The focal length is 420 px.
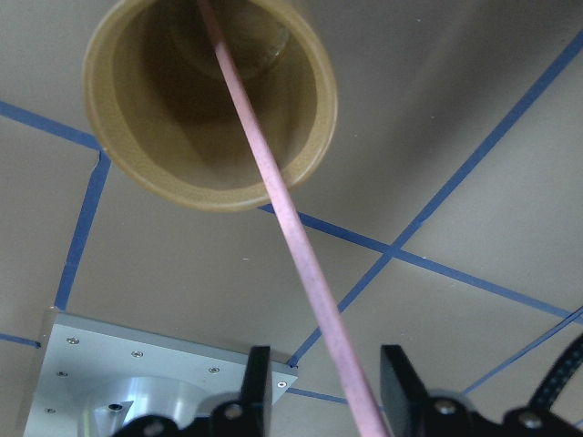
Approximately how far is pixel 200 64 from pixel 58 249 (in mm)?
201

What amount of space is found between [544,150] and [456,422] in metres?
0.266

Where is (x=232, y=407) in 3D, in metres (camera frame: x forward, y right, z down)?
(0.112, -0.016, 0.050)

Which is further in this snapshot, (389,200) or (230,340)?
(230,340)

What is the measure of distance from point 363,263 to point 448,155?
0.117 meters

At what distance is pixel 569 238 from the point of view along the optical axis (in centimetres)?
36.6

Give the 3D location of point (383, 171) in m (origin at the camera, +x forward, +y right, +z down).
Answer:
(0.309, 0.066, -0.034)

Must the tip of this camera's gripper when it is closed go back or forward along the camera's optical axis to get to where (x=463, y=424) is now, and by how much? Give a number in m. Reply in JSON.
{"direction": "back", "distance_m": 0.055}

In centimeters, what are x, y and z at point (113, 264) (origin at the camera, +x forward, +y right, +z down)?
(34.8, -14.8, 3.8)

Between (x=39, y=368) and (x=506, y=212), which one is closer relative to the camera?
(x=506, y=212)

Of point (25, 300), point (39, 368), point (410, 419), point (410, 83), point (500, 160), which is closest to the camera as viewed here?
point (410, 419)

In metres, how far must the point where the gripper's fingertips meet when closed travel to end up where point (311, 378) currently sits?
0.345

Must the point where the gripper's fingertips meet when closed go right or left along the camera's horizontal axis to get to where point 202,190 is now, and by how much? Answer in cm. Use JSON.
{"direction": "left", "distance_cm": 4.7}

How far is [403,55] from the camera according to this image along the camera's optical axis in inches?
10.09

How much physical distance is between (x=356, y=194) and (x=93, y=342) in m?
0.281

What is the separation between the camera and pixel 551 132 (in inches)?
11.71

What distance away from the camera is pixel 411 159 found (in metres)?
0.304

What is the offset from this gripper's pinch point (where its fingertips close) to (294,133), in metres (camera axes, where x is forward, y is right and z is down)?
(0.012, -0.011, -0.092)

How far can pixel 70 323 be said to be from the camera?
1.248 feet

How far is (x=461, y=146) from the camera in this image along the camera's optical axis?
30.0 cm

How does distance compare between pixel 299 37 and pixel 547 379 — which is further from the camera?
pixel 547 379

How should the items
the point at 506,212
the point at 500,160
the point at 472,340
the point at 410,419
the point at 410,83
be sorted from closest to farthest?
1. the point at 410,419
2. the point at 410,83
3. the point at 500,160
4. the point at 506,212
5. the point at 472,340

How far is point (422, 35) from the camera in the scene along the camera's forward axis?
25.0cm

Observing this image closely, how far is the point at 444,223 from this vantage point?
345 mm

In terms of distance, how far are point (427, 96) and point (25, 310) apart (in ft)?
1.242

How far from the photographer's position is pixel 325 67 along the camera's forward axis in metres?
0.133

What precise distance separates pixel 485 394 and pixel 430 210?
0.334 m
